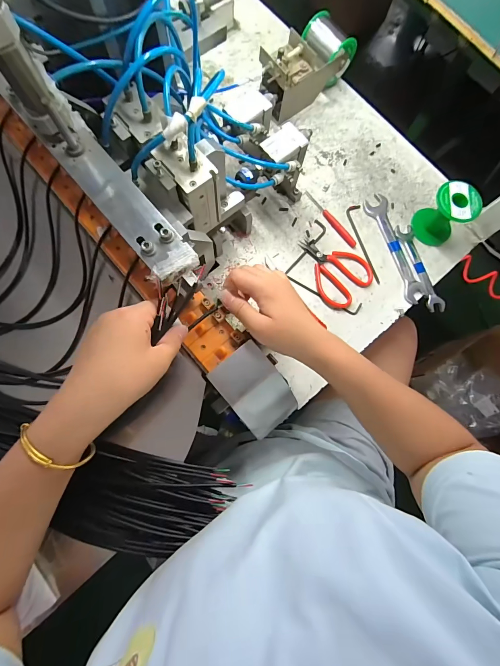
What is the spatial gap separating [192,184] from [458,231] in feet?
1.550

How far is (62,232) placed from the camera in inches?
14.80

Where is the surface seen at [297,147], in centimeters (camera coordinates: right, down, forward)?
(6.6, -25.6, 42.5)

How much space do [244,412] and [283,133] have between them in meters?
0.374

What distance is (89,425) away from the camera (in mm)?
232

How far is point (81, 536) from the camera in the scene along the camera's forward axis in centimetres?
30.3

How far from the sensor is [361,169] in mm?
551

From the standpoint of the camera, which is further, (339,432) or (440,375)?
(440,375)

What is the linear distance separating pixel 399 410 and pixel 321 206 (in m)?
0.370

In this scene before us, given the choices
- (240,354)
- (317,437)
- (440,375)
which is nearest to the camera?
(240,354)

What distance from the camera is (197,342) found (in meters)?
0.337

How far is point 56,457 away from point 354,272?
459 millimetres

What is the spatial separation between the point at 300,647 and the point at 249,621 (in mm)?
31

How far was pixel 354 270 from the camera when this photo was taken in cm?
50.4

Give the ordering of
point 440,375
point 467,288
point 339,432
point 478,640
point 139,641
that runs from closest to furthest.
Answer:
1. point 478,640
2. point 139,641
3. point 339,432
4. point 440,375
5. point 467,288

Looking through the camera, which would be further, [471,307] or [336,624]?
[471,307]

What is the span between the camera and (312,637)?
16.5cm

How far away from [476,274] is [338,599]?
1274 millimetres

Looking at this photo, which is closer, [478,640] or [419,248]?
[478,640]

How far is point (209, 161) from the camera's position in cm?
31.8

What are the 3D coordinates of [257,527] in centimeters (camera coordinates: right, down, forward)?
(0.6, 14.9, 23.6)

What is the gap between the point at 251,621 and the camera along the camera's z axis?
0.177 m

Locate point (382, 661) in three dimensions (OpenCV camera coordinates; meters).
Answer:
(0.064, 0.158, 0.148)
